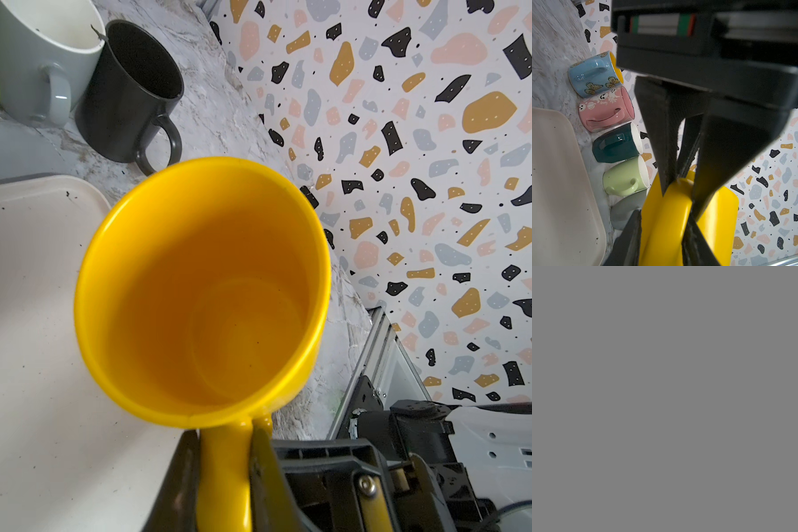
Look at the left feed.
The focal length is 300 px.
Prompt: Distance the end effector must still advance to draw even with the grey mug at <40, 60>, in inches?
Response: That'd be 8.2 in.

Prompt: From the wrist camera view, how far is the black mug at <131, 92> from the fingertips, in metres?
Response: roughly 0.290 m

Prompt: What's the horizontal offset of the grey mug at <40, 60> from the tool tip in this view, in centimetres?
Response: 13.9 cm to the left, roughly.

